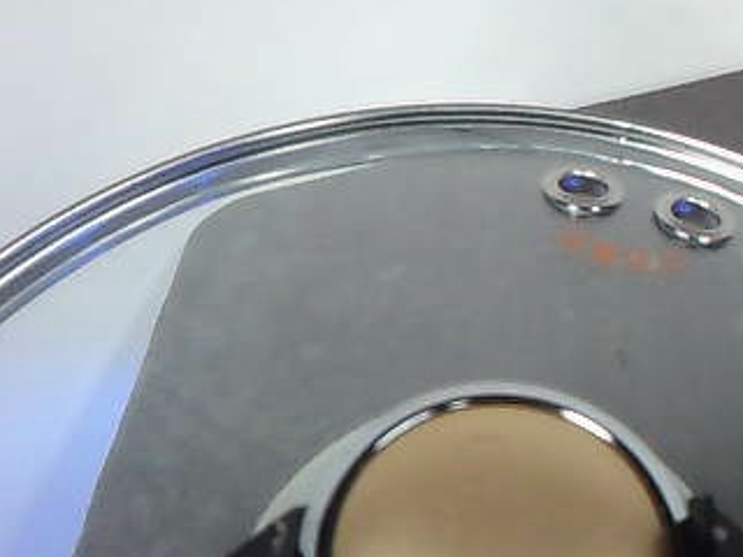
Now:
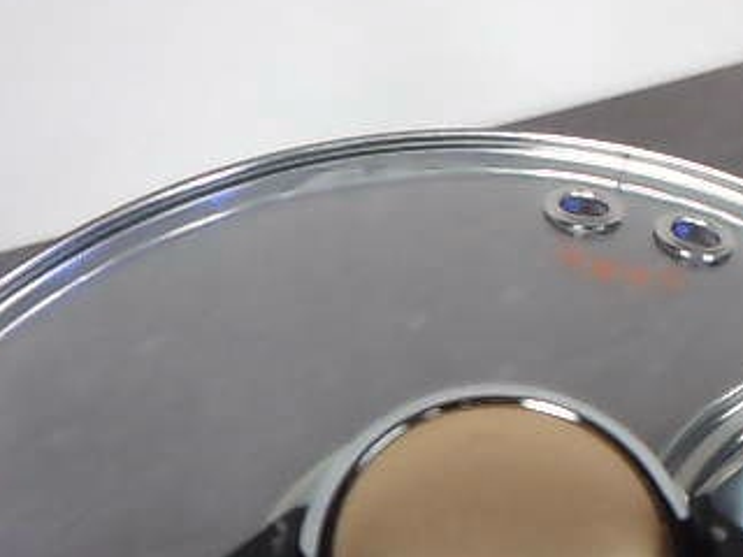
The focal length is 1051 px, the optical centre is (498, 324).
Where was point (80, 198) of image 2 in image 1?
hidden
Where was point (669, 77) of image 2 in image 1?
out of view
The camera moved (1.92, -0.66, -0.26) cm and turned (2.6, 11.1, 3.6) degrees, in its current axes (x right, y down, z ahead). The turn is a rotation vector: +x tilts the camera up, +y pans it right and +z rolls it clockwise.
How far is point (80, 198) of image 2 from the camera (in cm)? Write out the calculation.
Match in image 1: hidden, so can't triangulate
Estimated depth ≈ 80.7 cm
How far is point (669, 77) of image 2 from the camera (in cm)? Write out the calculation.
Match in image 1: out of view, so can't triangulate
Estimated depth ≈ 86.9 cm
